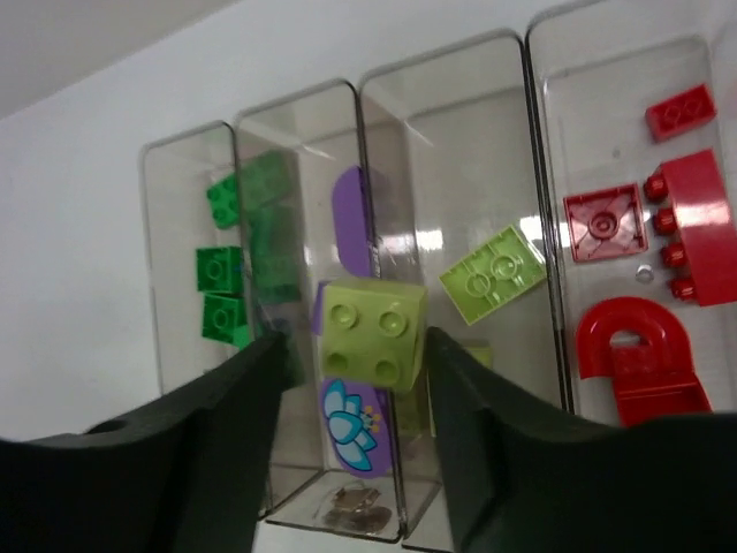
### What's the range from the camera to the point at (x=409, y=143)? Answer in a sentence.
I'd say 274 mm.

### What's the range from the camera to the point at (x=203, y=408)? Answer in a sentence.
I'd say 83 mm.

### What's the range from the camera to the point at (x=572, y=408)? Answer in a sentence.
I'd say 235 mm.

